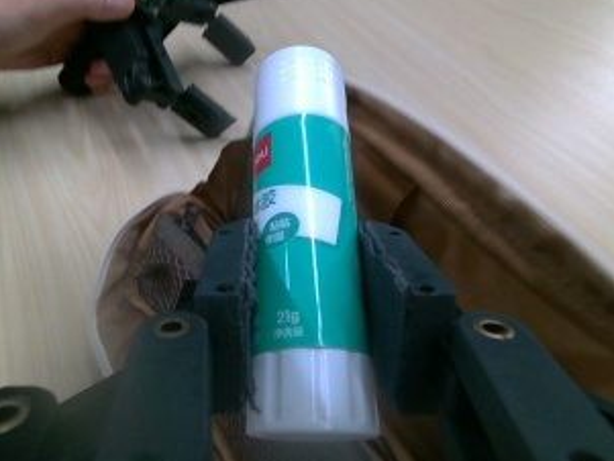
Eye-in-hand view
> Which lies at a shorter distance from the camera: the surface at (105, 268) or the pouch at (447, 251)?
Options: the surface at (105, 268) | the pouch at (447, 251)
the pouch at (447, 251)
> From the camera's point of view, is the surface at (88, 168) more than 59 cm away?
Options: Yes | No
No
